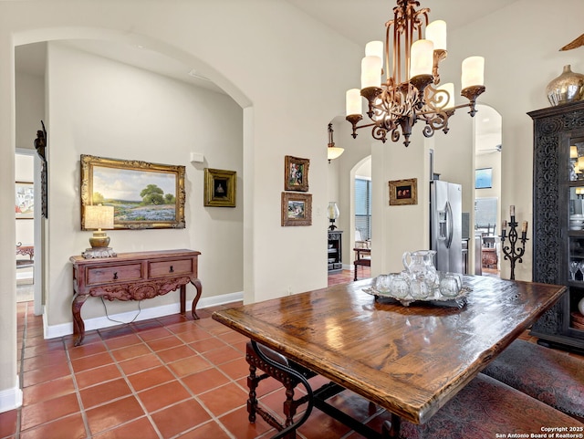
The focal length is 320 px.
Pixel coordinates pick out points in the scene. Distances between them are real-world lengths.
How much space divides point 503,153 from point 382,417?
9.87ft

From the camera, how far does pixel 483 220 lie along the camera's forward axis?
32.7 ft

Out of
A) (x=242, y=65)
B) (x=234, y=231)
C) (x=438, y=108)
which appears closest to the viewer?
(x=438, y=108)

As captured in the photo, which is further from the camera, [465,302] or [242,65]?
[242,65]

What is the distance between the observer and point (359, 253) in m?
6.79

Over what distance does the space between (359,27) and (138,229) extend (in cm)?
350

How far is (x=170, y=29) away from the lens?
251 cm

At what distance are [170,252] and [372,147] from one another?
3.03 metres

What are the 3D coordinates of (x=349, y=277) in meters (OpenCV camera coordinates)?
(1.18, 1.20, 6.58)

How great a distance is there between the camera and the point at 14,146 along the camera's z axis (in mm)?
2043

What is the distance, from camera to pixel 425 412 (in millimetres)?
772

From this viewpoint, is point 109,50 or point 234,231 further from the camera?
point 234,231

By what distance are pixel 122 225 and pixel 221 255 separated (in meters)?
1.32

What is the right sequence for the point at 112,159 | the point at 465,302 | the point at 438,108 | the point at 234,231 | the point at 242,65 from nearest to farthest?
the point at 465,302 < the point at 438,108 < the point at 242,65 < the point at 112,159 < the point at 234,231

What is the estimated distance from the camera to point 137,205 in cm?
376

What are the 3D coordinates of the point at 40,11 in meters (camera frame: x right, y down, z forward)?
(-1.60, -1.32, 2.03)

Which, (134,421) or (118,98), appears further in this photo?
(118,98)

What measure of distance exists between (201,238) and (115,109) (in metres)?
1.82

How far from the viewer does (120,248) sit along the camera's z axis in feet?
12.0

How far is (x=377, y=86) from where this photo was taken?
203 centimetres

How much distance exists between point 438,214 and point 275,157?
2.48 metres

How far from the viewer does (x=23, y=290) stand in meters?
5.42

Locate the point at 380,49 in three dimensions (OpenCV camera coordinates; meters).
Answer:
(0.67, -1.29, 2.43)
